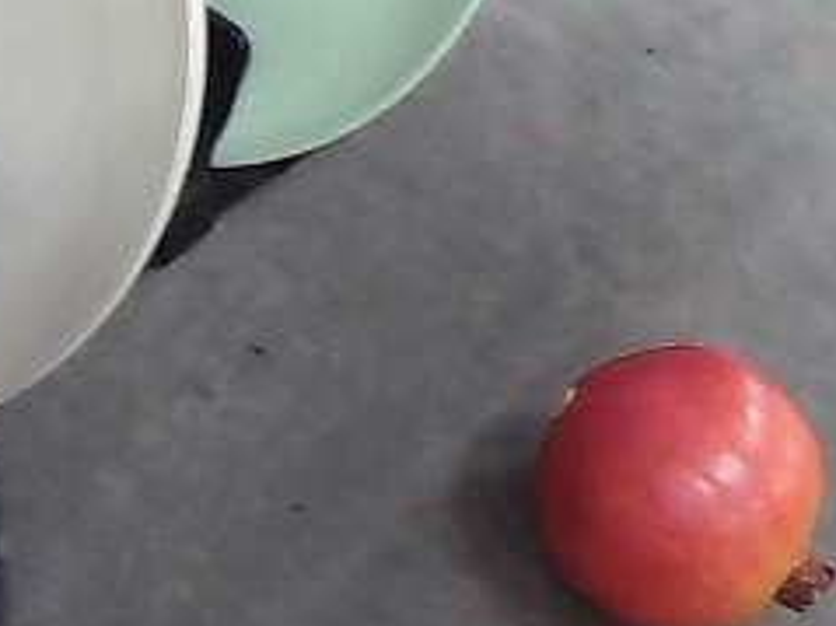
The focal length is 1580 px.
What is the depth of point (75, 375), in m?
0.47
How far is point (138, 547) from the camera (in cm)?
43.1
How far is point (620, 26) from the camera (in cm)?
69.0
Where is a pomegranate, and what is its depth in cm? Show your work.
Pixel: (683, 470)
Edges: (536, 502), (821, 477)
Size in pixels = √((821 - 536)² + (502 - 477)²) = 286 px
Physical size ≈ 8.2 cm
Depth = focal length · physical size / size in pixels = 1580 · 8.2 / 286 = 45.3 cm
